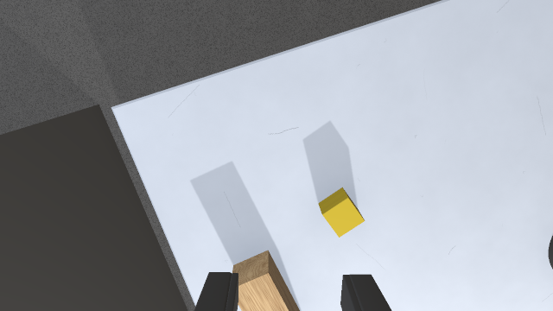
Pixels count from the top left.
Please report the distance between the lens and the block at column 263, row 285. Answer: ~36.2 cm
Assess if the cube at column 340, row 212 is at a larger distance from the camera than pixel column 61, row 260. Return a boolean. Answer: false
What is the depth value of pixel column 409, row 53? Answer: ~35.5 cm
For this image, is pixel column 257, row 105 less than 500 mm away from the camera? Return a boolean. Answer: true
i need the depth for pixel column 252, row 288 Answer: ~36.3 cm
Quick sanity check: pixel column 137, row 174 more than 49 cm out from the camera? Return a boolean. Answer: true
